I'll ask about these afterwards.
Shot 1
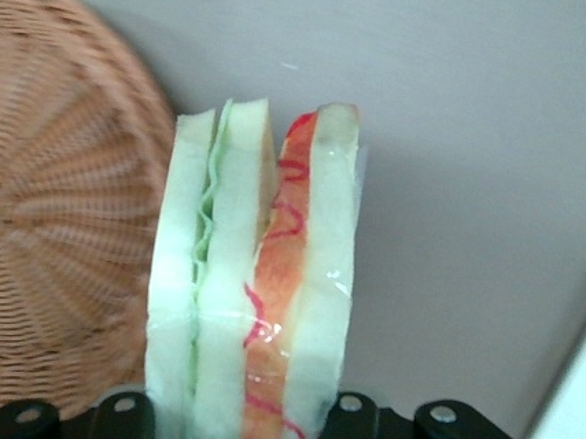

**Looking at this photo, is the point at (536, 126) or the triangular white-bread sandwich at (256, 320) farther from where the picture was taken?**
the point at (536, 126)

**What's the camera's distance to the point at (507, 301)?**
0.354 meters

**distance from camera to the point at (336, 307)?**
0.105 meters

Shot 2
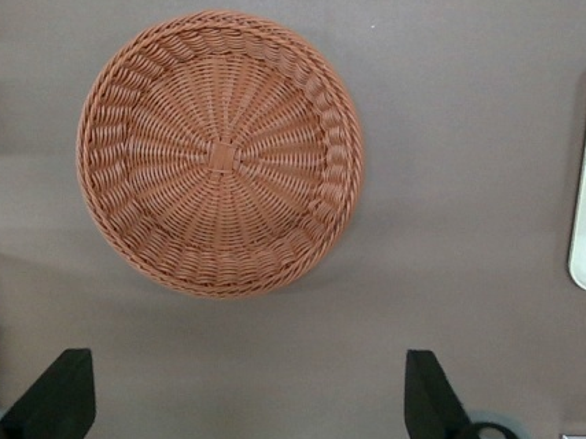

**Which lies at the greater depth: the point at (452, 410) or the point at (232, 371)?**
the point at (232, 371)

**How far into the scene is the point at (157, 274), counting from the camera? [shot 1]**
0.112 meters

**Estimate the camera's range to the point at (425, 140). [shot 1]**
0.327 meters

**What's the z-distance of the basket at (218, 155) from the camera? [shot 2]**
0.582 meters

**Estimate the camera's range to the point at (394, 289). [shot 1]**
0.355 meters

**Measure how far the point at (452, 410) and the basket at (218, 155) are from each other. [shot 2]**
0.491 meters

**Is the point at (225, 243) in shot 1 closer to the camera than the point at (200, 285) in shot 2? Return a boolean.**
true

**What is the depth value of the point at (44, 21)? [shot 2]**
0.565 meters

